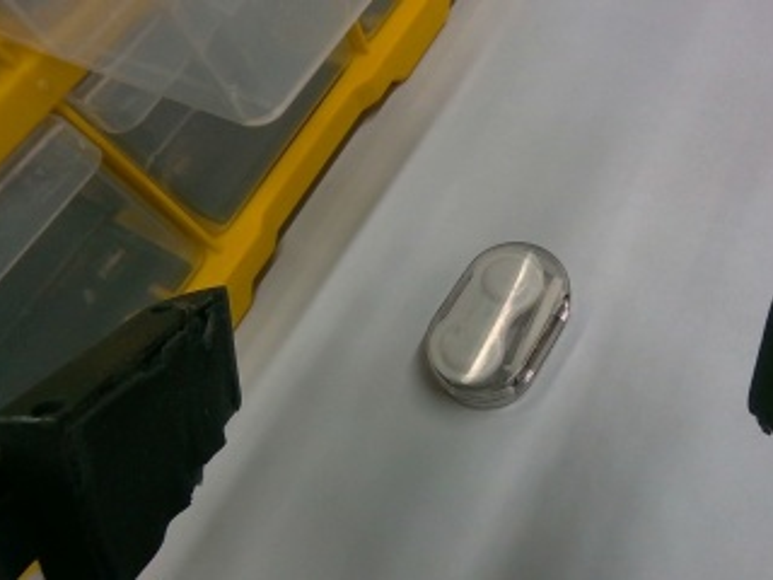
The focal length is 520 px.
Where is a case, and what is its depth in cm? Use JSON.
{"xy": [496, 325], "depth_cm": 18.4}
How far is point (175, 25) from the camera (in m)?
0.094
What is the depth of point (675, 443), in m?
0.174
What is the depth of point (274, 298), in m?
0.229
